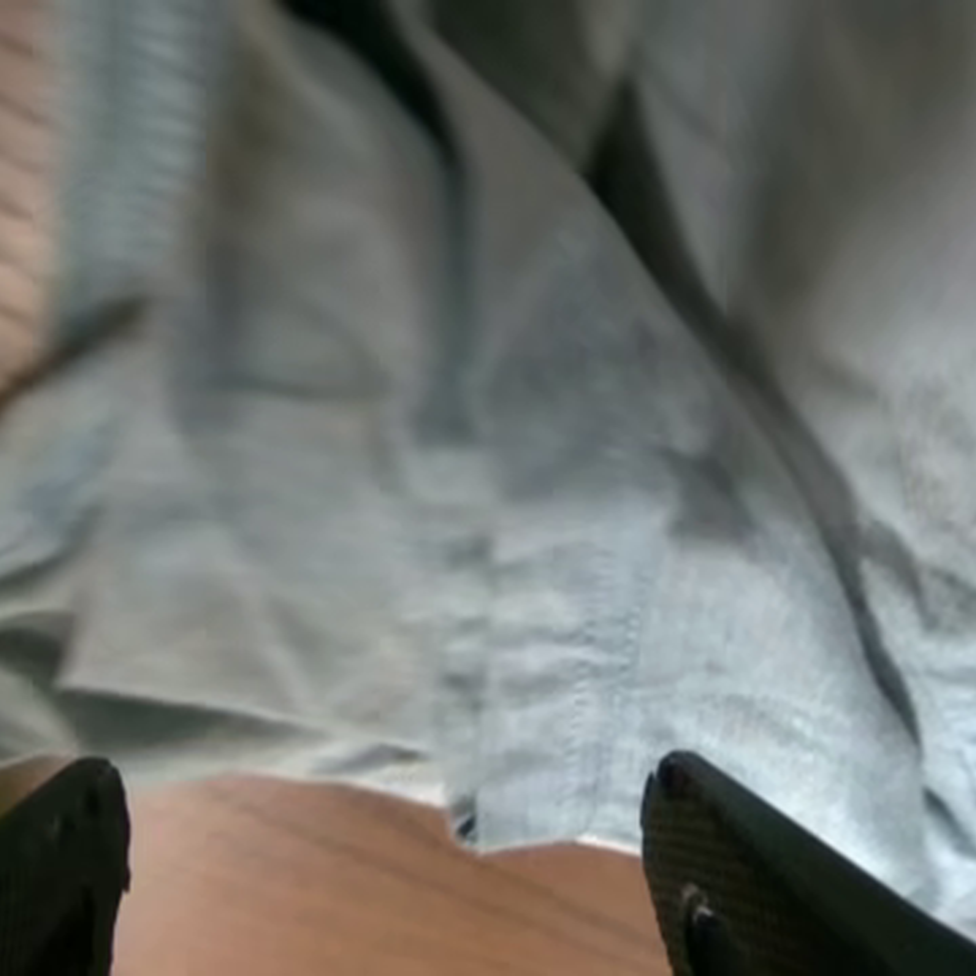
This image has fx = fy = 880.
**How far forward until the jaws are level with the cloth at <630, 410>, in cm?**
5.6 cm

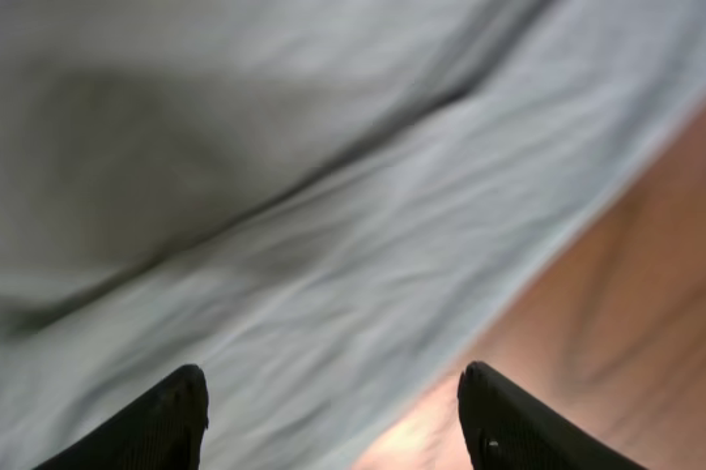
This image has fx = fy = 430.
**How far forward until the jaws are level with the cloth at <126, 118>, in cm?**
11.9 cm

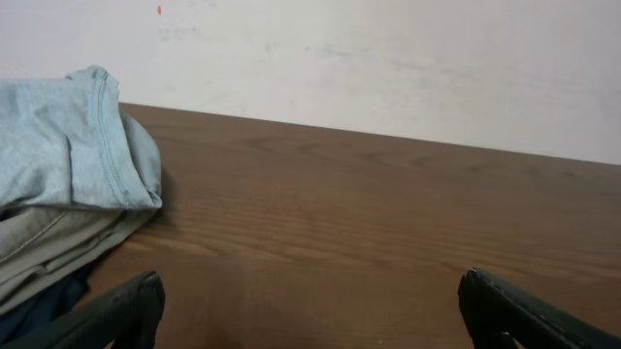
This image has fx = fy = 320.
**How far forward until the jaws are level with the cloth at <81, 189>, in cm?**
12.8 cm

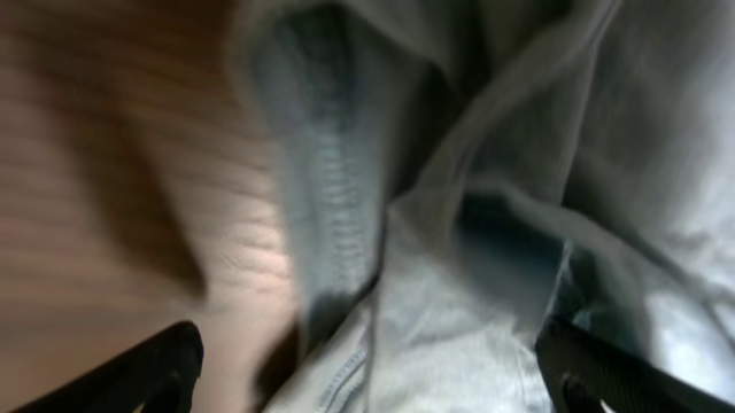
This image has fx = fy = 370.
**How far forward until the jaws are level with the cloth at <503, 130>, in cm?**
1.0 cm

